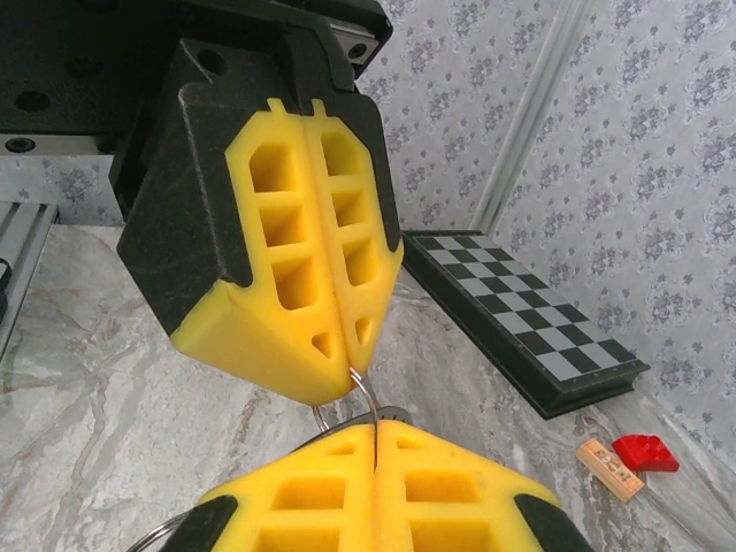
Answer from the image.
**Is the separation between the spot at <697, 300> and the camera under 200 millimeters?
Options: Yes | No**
No

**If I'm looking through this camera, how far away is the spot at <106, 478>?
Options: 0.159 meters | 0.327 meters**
0.327 meters

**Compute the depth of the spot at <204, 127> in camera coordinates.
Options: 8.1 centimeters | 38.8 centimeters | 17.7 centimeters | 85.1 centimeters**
8.1 centimeters

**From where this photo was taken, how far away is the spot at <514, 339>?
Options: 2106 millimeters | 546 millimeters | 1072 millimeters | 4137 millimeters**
546 millimeters

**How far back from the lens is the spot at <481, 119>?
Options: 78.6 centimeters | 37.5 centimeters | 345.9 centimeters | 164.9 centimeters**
78.6 centimeters

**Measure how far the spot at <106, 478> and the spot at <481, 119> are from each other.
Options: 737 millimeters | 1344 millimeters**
737 millimeters

